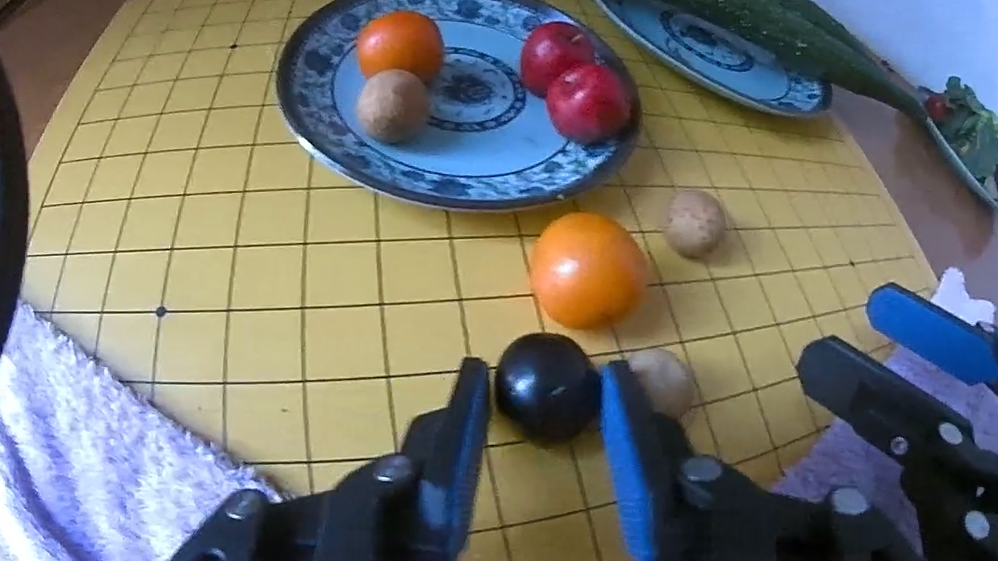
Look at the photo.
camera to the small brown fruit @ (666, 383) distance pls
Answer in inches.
5.0 inches
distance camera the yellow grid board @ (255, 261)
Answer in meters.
0.135 meters
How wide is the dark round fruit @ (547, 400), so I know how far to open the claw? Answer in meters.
0.028 meters
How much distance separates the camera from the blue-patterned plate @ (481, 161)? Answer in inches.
6.9 inches
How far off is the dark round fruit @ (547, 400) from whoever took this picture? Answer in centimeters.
11.1 centimeters
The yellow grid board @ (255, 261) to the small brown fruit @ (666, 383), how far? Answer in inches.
5.0 inches
